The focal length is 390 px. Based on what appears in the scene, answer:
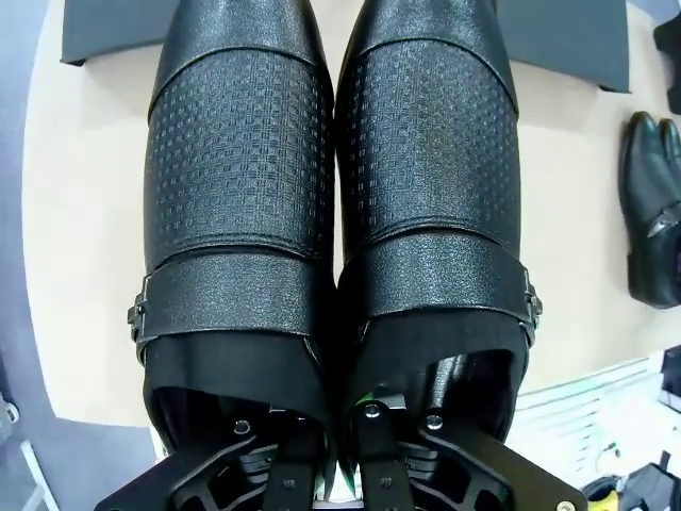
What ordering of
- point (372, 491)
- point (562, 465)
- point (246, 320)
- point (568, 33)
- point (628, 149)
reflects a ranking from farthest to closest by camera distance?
point (562, 465) → point (628, 149) → point (568, 33) → point (246, 320) → point (372, 491)

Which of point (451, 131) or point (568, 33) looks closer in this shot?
point (451, 131)

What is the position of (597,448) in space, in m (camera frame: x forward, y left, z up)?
(0.646, -0.569, -0.414)

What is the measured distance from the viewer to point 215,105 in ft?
0.373

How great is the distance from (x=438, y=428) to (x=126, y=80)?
15.47 inches

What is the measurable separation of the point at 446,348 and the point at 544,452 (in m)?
0.735

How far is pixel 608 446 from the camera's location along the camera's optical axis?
0.626 meters

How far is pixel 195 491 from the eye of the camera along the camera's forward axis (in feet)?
0.267

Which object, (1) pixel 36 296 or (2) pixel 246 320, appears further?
(1) pixel 36 296

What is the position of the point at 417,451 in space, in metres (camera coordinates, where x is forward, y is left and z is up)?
(0.092, -0.020, -0.050)

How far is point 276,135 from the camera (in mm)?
117

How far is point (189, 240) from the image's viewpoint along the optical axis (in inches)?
4.34

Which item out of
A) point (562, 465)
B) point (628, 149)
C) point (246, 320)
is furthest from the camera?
point (562, 465)

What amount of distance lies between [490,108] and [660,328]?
0.622 metres

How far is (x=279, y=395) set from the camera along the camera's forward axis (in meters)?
0.097

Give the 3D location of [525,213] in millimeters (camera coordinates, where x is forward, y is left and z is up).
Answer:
(403, -211, 54)

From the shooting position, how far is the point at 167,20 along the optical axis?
252mm

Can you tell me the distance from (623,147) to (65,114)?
0.689 metres

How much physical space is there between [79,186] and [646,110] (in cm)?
76.2

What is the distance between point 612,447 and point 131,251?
0.941m

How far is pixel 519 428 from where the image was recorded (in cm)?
60.0

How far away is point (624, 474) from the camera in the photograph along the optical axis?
24.37 inches

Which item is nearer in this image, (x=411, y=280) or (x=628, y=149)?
(x=411, y=280)
